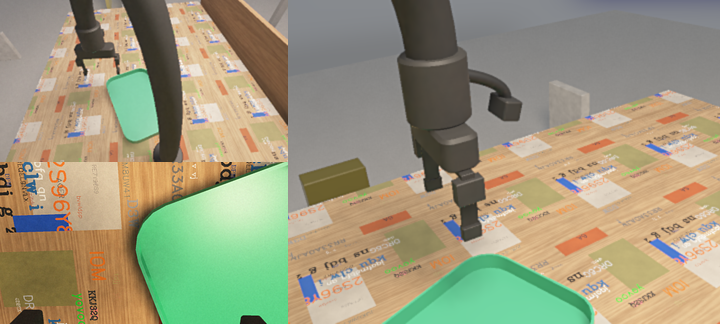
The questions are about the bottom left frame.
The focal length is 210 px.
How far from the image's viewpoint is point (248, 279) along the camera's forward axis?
8.77 inches

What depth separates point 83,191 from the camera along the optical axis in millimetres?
206

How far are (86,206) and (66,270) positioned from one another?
0.239 ft

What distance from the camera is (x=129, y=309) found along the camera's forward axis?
23.8cm

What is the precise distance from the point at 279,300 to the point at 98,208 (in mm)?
216

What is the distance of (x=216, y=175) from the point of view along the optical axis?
0.200 meters

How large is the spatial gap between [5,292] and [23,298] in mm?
20

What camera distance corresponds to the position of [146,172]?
20.1 cm

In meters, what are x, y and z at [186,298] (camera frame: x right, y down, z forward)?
(0.047, 0.061, 0.230)

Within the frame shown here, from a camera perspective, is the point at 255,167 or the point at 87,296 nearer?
the point at 255,167

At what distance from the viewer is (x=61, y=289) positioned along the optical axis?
0.764ft

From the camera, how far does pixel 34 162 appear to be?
200 millimetres

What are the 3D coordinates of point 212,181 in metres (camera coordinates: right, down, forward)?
(0.065, -0.059, 0.202)

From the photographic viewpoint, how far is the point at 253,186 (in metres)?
0.199

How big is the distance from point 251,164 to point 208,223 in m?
0.066

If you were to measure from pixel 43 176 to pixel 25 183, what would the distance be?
0.79 inches

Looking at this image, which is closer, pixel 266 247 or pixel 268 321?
pixel 266 247

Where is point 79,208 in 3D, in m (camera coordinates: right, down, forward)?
(-0.064, -0.034, 0.210)

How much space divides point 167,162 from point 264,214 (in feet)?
0.352

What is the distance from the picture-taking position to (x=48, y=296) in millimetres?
235

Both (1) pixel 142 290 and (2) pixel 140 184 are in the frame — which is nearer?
(2) pixel 140 184
